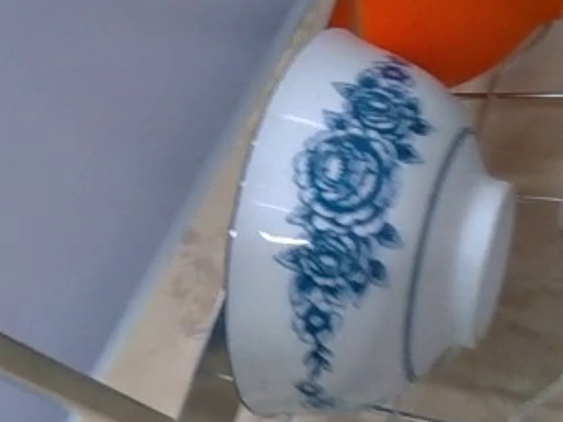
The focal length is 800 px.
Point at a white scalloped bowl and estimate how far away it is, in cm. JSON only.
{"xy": [374, 211], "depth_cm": 19.3}
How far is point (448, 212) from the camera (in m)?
0.205
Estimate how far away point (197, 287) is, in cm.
39.4
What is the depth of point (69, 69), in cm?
38.7
